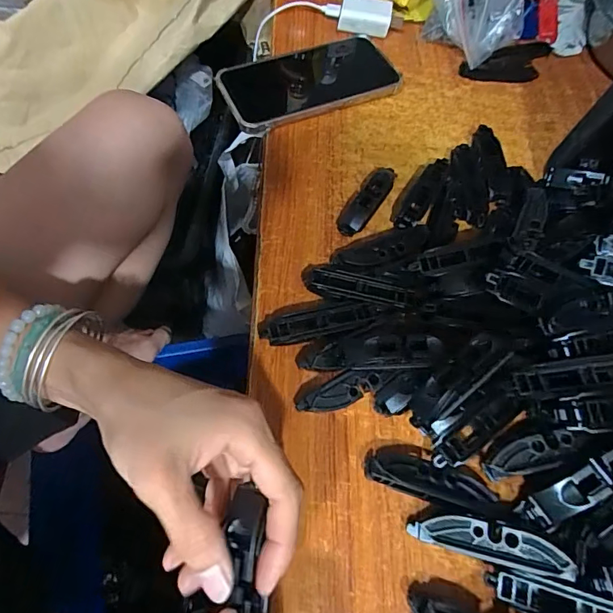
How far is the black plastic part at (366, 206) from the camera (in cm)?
37.0
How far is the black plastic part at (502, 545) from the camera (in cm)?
24.3
